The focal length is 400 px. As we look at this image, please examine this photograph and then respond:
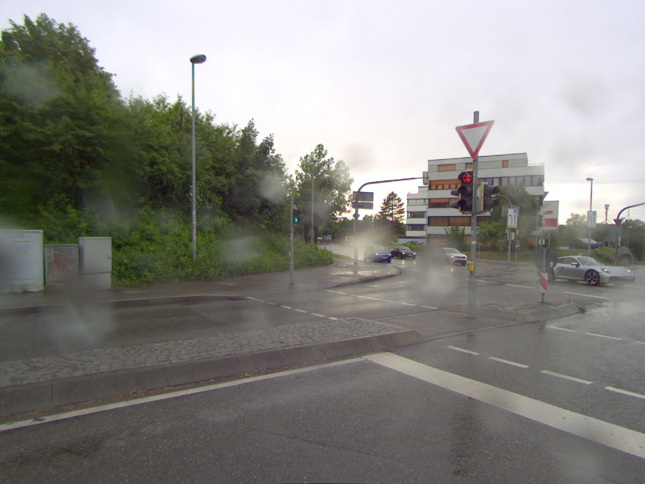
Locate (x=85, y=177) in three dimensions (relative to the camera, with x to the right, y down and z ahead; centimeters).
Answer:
(-836, -219, 1404)

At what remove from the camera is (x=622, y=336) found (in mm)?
6716

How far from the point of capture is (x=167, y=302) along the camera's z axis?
9.77 m

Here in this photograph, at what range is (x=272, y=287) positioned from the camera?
13.1m

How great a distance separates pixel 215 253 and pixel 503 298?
1089cm

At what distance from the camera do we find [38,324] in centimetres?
1042

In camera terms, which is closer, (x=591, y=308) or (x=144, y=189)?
(x=591, y=308)

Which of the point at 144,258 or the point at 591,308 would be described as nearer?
the point at 591,308

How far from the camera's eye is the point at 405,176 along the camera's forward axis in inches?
1188

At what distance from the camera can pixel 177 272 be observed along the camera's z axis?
1422cm

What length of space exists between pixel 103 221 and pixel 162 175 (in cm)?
335

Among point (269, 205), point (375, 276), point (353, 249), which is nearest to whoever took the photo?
point (375, 276)

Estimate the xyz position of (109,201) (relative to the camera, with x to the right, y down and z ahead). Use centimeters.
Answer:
(-876, -162, 1642)

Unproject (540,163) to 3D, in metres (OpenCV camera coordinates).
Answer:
(35.50, -12.30, 64.43)

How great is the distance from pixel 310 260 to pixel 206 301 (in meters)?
13.6

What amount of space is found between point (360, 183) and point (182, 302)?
21.3 metres

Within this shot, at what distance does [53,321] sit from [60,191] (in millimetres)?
4909

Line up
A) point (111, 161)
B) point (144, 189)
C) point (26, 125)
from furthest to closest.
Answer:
point (144, 189) → point (111, 161) → point (26, 125)

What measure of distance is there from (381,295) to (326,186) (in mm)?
36706

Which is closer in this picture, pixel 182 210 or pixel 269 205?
pixel 182 210

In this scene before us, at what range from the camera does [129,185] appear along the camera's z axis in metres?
16.4

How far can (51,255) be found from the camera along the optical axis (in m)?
10.6

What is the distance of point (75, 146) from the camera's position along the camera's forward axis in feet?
46.2
